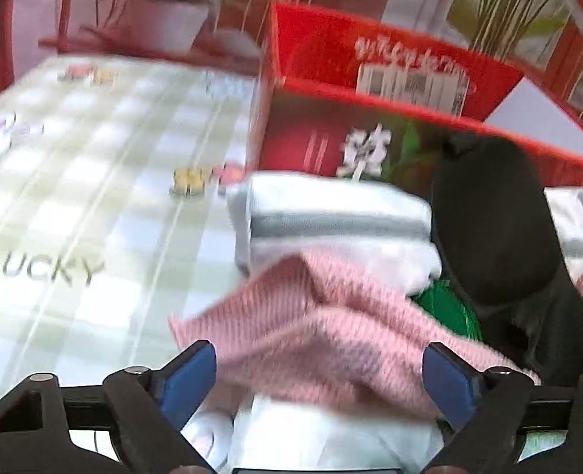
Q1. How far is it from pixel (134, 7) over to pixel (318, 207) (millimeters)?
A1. Around 596 mm.

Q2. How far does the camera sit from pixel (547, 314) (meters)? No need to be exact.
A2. Pixel (547, 314) sits about 0.24 m away.

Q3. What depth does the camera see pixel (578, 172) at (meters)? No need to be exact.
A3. Pixel (578, 172) sits about 0.26 m away.

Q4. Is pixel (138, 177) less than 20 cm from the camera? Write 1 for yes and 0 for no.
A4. 0

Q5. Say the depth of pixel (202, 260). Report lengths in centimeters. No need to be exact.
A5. The depth is 30 cm.

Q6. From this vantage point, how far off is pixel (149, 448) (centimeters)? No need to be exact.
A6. Around 7 cm.

